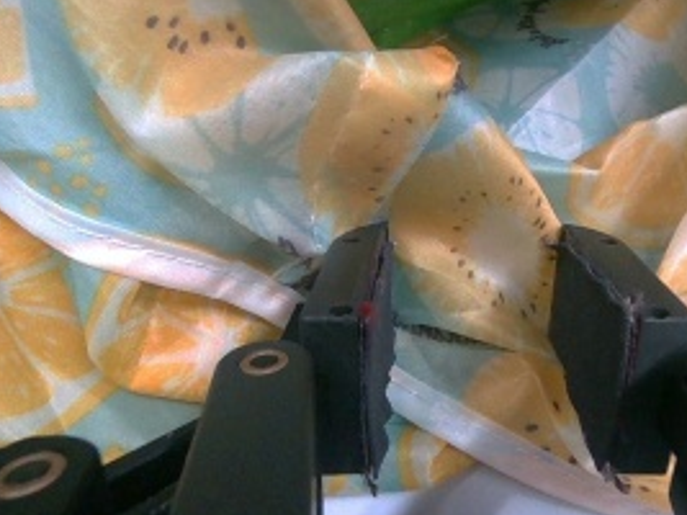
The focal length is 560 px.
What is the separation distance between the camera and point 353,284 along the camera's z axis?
7.8cm

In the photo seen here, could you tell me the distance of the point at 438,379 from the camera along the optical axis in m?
0.095

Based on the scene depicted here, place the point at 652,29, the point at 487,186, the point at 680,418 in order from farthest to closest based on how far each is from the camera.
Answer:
1. the point at 652,29
2. the point at 487,186
3. the point at 680,418

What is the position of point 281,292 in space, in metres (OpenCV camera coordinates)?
(-0.009, 0.005, 0.089)

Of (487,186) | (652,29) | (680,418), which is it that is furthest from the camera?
(652,29)

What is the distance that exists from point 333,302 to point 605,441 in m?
0.043

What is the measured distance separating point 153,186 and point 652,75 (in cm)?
11.8

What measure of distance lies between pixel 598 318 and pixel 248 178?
0.061 m

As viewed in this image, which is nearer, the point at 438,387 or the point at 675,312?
the point at 675,312

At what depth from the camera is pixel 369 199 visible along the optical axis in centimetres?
9.0

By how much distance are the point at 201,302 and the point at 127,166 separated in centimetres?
2.3

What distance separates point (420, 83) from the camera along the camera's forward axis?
0.078m

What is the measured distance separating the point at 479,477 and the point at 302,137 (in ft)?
0.207

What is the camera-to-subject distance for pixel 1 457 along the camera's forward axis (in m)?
0.061

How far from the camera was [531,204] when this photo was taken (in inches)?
3.53

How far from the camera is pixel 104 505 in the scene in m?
0.062

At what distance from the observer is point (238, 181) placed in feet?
0.317

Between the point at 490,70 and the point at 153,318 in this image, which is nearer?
the point at 153,318

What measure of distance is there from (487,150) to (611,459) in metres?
0.049

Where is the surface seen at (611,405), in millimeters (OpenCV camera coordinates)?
(37, 20, 73)

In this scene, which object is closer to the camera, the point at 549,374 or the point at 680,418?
the point at 680,418

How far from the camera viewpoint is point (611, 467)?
0.074 m

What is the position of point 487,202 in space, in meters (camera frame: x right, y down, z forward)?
(0.024, -0.009, 0.090)
